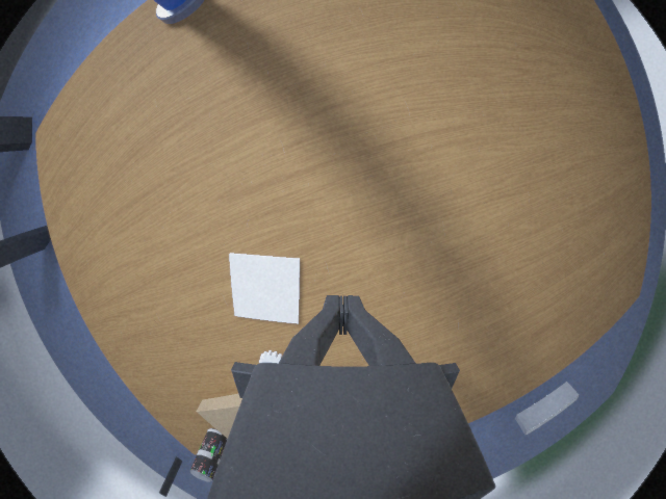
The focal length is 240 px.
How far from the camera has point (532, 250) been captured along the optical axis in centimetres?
28.3

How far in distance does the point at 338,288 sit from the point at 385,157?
6.66 inches

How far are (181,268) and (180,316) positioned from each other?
0.087 metres

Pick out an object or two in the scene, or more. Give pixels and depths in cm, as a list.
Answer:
- gear (271, 357): 32.4 cm
- can (208, 455): 33.4 cm
- tile (265, 287): 30.0 cm

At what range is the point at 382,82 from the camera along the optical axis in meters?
0.232

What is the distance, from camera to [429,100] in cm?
23.6

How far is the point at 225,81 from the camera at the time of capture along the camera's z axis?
23.1 centimetres

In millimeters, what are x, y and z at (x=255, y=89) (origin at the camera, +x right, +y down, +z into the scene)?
(-93, -192, 236)

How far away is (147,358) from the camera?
1.173ft

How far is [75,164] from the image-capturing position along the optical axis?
0.251m

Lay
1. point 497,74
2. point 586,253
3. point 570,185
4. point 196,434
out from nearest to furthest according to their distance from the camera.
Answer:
point 497,74, point 570,185, point 586,253, point 196,434

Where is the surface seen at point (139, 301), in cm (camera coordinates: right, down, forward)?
(-33.7, 9.2, 32.0)

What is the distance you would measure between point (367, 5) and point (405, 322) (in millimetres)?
441

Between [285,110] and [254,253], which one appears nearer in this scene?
[285,110]

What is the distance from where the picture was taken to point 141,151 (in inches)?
9.96

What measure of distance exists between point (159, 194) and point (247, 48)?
230 mm

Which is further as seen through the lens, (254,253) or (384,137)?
(254,253)

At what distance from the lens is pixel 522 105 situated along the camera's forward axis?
0.740 feet
